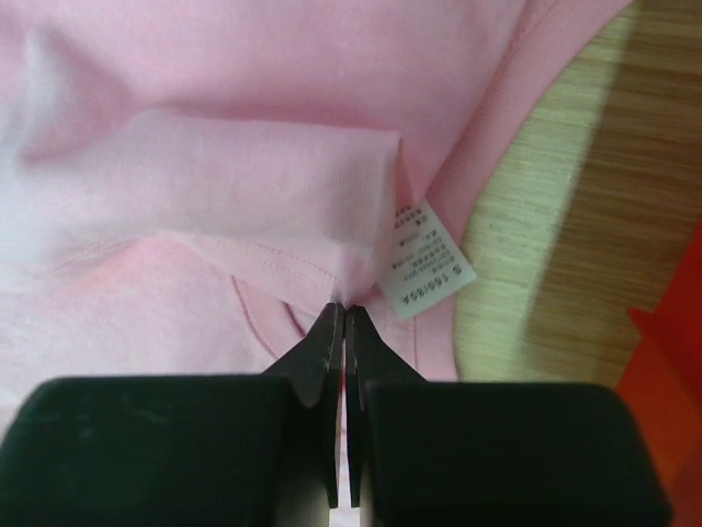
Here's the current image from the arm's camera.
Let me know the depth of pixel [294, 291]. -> ~0.160 metres
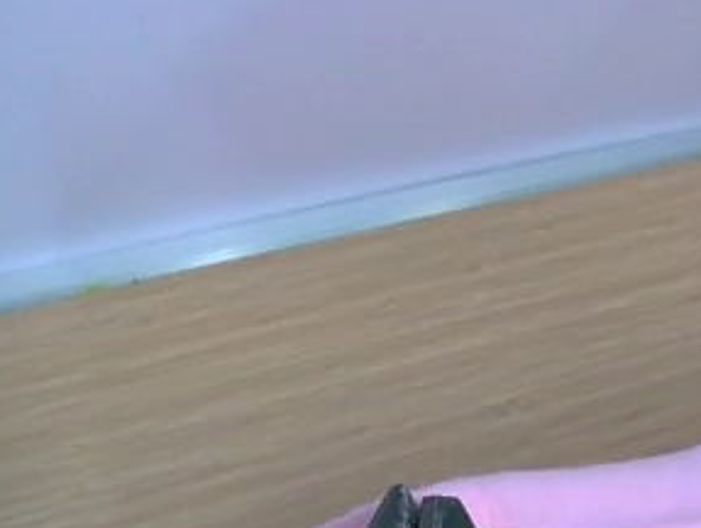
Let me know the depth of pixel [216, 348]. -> ~0.654 metres
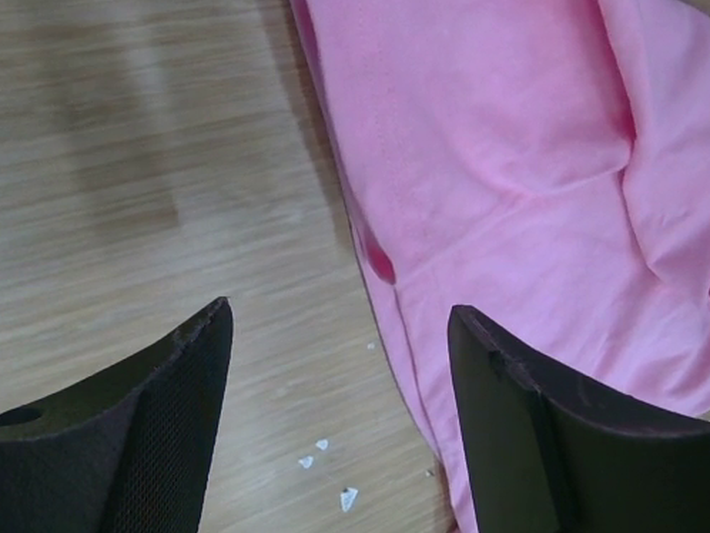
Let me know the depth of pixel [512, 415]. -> ~0.095 metres
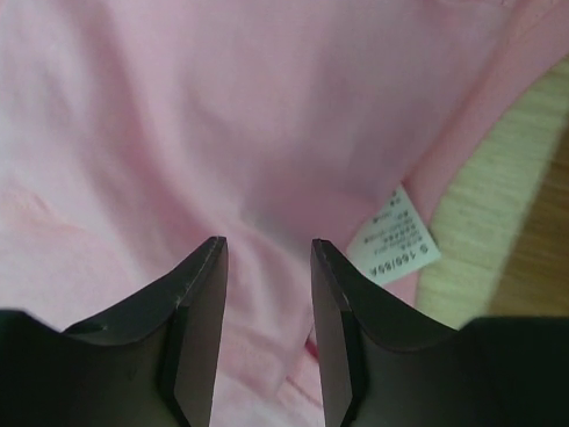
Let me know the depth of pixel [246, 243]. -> ~0.188 metres
